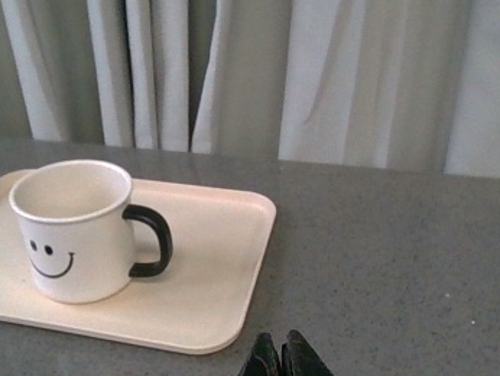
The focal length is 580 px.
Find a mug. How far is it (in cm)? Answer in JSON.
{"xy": [67, 263], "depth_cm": 43.6}
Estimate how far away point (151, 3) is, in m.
0.622
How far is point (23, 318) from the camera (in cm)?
44.3
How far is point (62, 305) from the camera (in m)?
0.472
